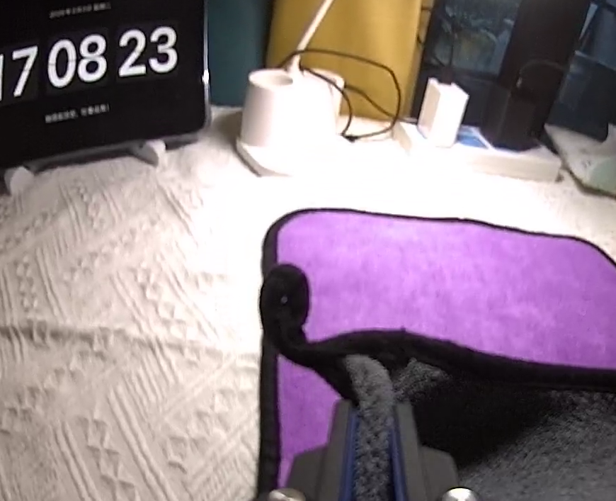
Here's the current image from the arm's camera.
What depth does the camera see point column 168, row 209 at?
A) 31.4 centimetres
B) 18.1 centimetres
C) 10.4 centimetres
A)

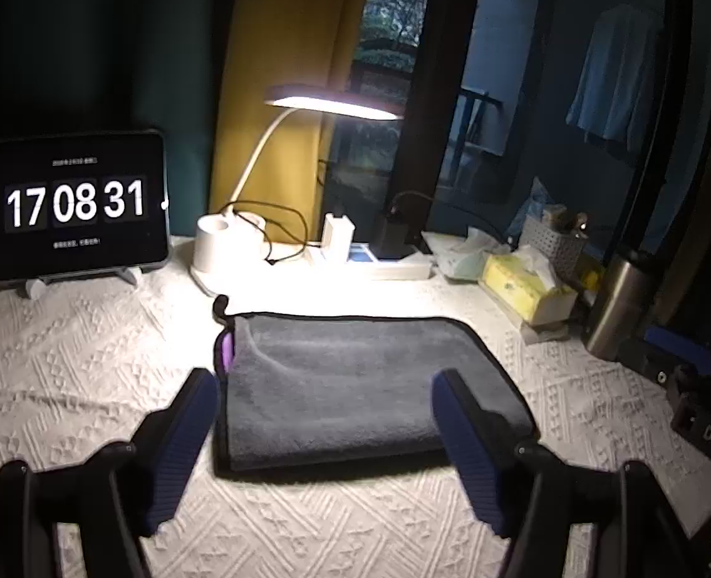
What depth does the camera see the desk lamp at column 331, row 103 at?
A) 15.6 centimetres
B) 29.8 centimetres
B)

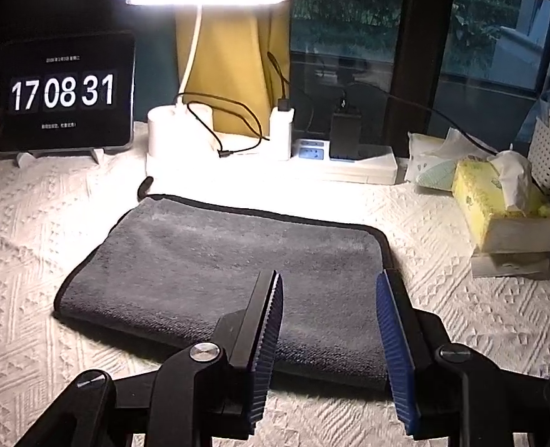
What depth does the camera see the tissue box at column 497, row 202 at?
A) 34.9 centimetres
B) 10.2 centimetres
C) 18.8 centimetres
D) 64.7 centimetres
A)

